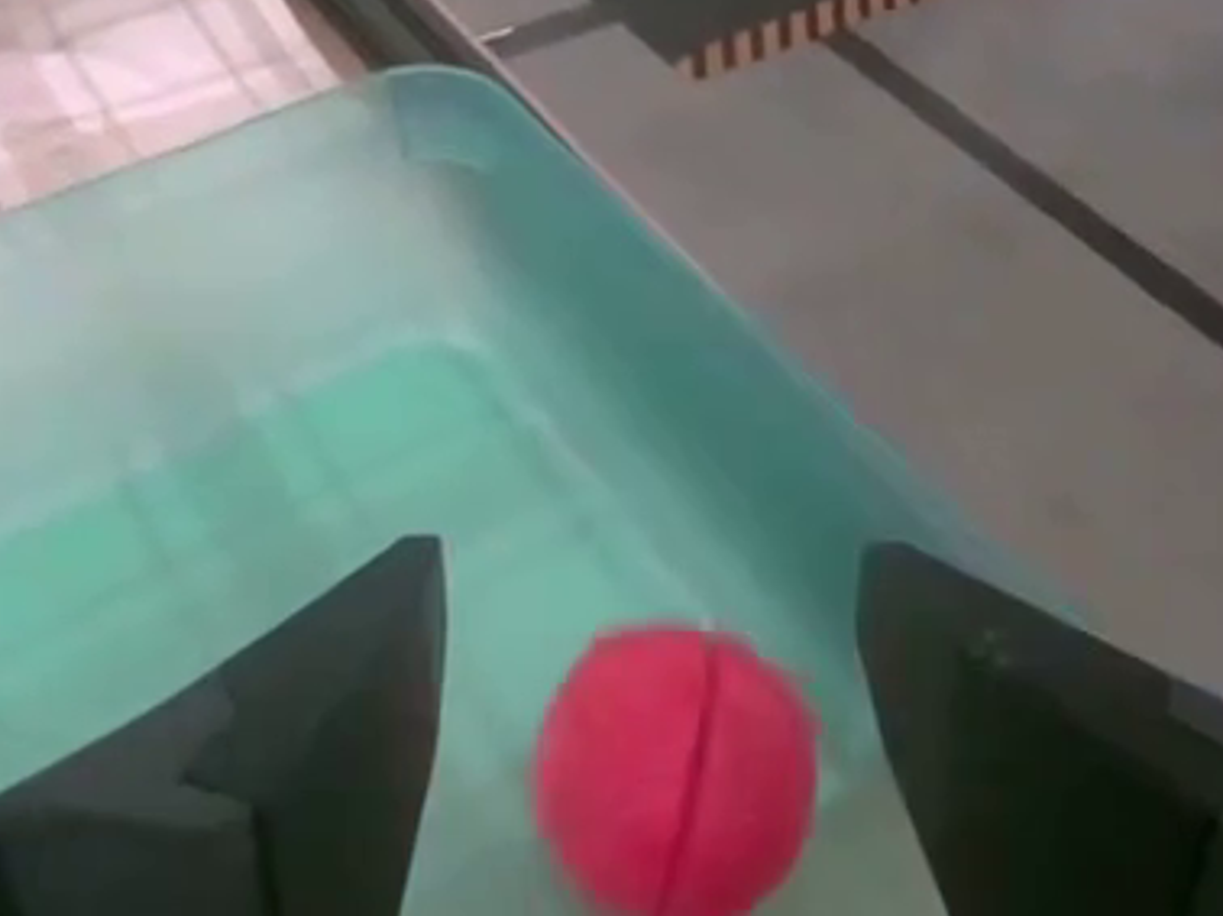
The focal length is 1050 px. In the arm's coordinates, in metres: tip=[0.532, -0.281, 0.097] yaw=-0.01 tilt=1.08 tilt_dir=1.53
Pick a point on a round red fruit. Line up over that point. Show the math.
Round red fruit: at (681, 778)
Where the gripper would land: (587, 830)
Error right in the picture: about 0.013 m
Error up in the picture: about 0.004 m
Picture right, in the arm's axes = (cos(yaw), sin(yaw)) = (cos(-0.01), sin(-0.01)) = (1.000, -0.010)
Picture up, in the arm's axes = (-sin(yaw), cos(yaw)) = (0.010, 1.000)
Move = error right * picture right + error up * picture up = 0.013 * (1.000, -0.010) + 0.004 * (0.010, 1.000) = (0.013, 0.004) m
Target = tip + move = (0.532, -0.281) + (0.013, 0.004) = (0.545, -0.277) m
Length of the move = sqrt(0.013^2 + 0.004^2) = 0.014 m
Lined up already (within 0.02 m)? 0.014 < 0.02, so yes
